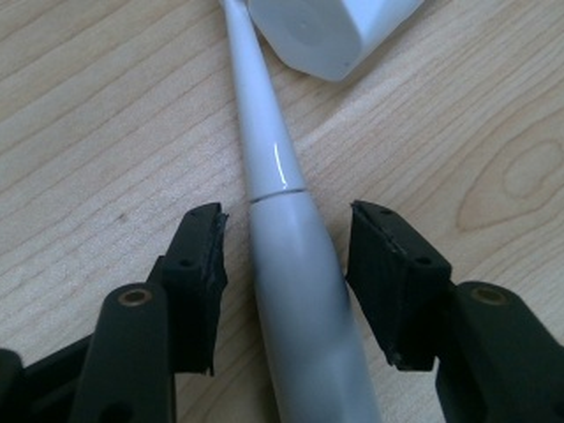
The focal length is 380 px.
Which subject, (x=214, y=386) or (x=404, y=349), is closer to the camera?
(x=404, y=349)

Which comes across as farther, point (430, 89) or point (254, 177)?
point (430, 89)

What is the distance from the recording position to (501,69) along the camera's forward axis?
0.430 ft

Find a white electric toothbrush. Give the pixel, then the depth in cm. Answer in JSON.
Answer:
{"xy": [288, 291], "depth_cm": 9.5}

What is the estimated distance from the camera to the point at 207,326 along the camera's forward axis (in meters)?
0.072

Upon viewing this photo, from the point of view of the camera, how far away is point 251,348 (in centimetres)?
11.0

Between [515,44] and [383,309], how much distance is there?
0.351 ft

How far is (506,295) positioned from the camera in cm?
7.1

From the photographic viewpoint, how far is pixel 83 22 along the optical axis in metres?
0.112

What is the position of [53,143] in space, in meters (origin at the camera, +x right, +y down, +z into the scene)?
(-0.068, -0.020, 0.107)

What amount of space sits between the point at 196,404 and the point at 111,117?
87mm

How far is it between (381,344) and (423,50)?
95 millimetres

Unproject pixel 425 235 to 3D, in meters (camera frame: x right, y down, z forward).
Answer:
(0.043, 0.007, 0.121)

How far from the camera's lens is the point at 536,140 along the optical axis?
0.130 m

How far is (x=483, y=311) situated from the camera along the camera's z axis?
0.216ft

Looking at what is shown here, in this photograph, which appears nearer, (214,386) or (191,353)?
(191,353)

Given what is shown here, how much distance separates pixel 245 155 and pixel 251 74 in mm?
23

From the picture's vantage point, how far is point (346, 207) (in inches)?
4.66
